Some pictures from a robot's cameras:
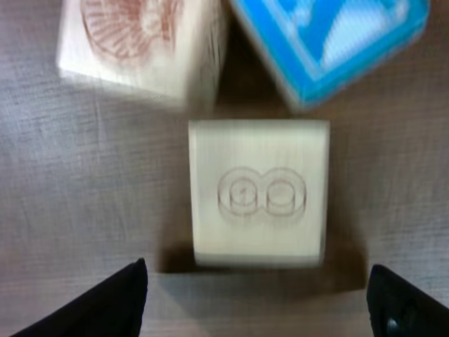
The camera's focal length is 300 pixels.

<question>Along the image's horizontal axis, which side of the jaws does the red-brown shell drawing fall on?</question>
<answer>Left</answer>
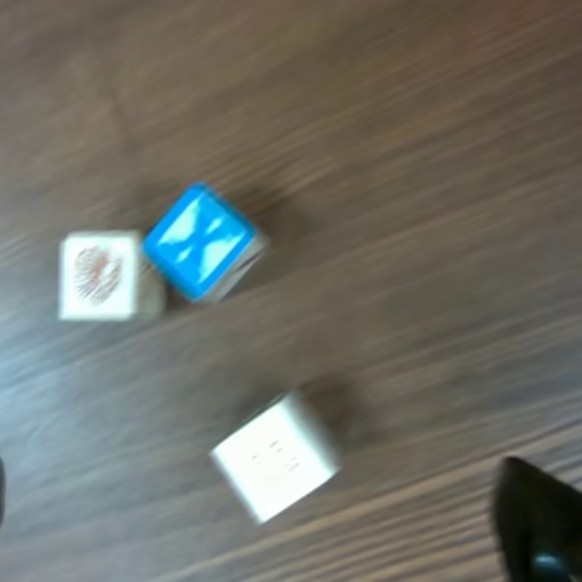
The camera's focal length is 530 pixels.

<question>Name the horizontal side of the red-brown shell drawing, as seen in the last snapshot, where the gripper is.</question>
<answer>Right</answer>
